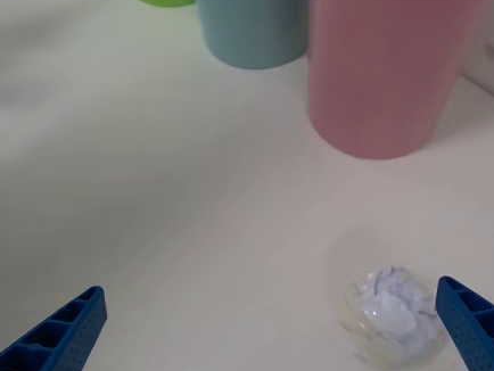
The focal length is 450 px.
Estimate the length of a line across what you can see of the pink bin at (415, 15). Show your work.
True size ≈ 14.0 cm
Edges: (310, 17), (483, 14)
Apparent size = √((483 − 310)² + (17 − 14)²) = 173 px
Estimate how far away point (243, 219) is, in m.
0.451
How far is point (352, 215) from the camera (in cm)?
44.8
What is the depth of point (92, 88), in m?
0.561
